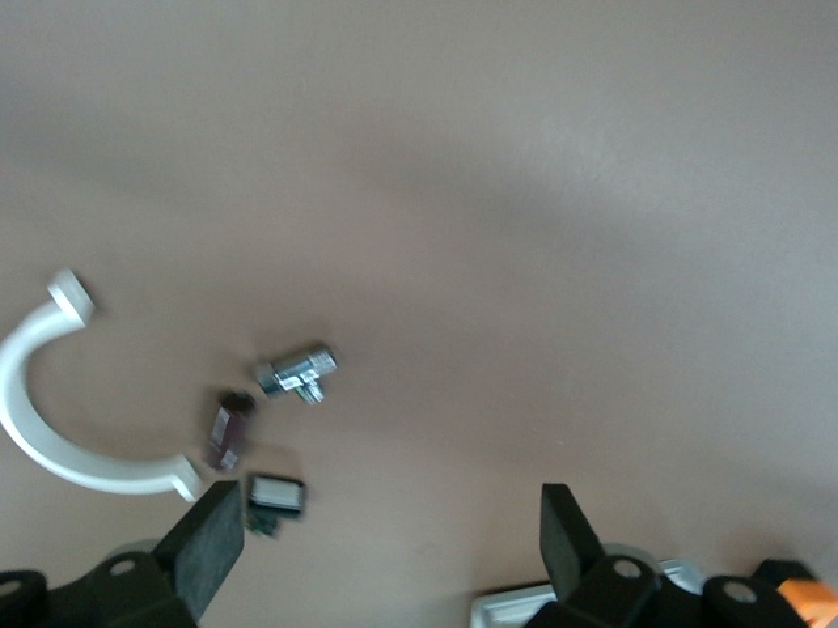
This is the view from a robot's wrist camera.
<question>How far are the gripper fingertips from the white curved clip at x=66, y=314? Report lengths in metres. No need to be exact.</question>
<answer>Around 0.29 metres to the white curved clip at x=66, y=314.</answer>
